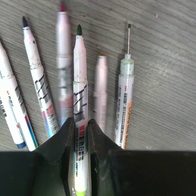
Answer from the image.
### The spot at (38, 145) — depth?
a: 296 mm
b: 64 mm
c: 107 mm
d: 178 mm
d: 178 mm

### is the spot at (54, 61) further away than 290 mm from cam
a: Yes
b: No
b: No

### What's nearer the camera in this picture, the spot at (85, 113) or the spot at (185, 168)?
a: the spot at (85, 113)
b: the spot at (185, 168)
b: the spot at (185, 168)

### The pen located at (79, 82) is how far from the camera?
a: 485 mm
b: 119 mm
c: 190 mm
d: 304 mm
b: 119 mm

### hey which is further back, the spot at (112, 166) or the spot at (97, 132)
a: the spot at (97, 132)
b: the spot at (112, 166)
a: the spot at (97, 132)

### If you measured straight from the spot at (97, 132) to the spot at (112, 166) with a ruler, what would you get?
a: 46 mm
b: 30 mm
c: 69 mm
c: 69 mm

